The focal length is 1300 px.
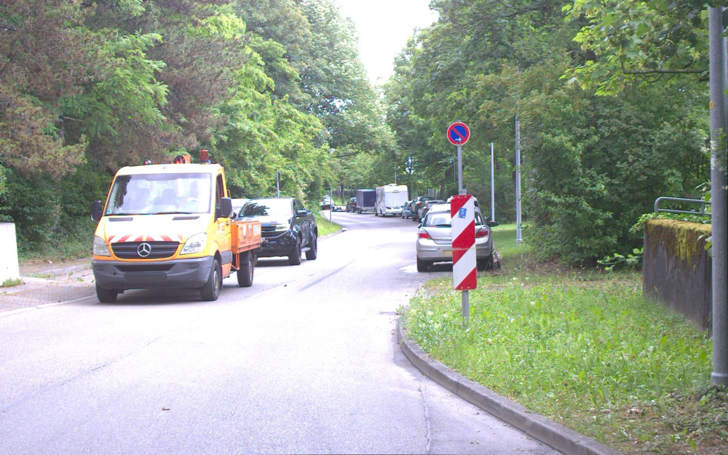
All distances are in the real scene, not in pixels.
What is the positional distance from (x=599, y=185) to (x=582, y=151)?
2.32 feet

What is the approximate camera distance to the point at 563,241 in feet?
79.2

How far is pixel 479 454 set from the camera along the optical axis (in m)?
8.06

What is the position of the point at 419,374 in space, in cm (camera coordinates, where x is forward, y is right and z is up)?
(1209, 54, -140)

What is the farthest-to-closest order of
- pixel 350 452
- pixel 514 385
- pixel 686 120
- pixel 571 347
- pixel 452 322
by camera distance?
pixel 686 120, pixel 452 322, pixel 571 347, pixel 514 385, pixel 350 452

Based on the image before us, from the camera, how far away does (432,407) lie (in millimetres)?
10036

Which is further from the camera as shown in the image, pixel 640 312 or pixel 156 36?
pixel 156 36

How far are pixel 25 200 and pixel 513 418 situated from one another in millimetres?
27774

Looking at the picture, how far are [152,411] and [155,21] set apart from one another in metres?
26.8

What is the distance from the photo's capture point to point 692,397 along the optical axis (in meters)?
9.31

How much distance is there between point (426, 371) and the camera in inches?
478

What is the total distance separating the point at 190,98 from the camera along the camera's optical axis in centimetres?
3848

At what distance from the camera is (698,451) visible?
290 inches

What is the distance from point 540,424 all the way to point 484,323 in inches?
213

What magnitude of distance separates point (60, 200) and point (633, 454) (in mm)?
29426

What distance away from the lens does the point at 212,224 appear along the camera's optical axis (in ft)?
69.3

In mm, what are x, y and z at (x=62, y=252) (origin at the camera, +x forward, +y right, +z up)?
(34630, -7974, -782)

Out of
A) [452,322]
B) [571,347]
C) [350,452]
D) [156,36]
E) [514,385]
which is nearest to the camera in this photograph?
[350,452]

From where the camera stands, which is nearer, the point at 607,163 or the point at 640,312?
the point at 640,312

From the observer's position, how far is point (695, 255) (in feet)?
44.4

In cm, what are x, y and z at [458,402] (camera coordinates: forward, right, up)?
(1026, 77, -141)

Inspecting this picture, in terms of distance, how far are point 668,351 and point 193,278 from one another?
10.5 m

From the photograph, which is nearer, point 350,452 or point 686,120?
point 350,452
